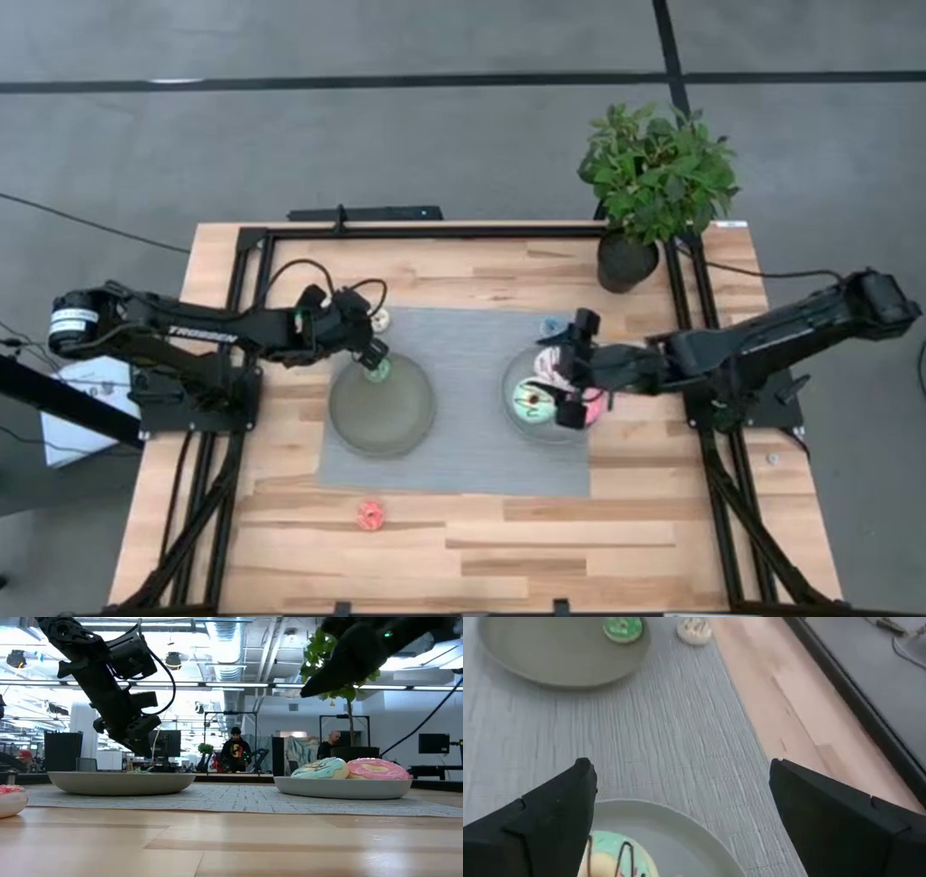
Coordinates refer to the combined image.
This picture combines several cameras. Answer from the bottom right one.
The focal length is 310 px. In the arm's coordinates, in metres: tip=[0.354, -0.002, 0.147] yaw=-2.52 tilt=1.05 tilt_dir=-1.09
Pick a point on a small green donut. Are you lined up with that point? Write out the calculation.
Small green donut: pixel (624, 624)
Going straight down, the gripper lands at: (627, 856)
Error right in the picture: about -0.019 m
Error up in the picture: about 0.281 m
Picture right, in the arm's axes = (cos(yaw), sin(yaw)) = (cos(-2.52), sin(-2.52)) = (-0.813, -0.582)
Picture up, in the arm's axes = (-sin(yaw), cos(yaw)) = (0.582, -0.813)
Move = error right * picture right + error up * picture up = -0.019 * (-0.813, -0.582) + 0.281 * (0.582, -0.813) = (0.179, -0.217) m
New position = tip + move = (0.354, -0.002) + (0.179, -0.217) = (0.533, -0.219) m
Distance to move = sqrt(0.179^2 + (-0.217)^2) = 0.281 m
Lined up (within 0.02 m)? 0.281 >= 0.02, so no
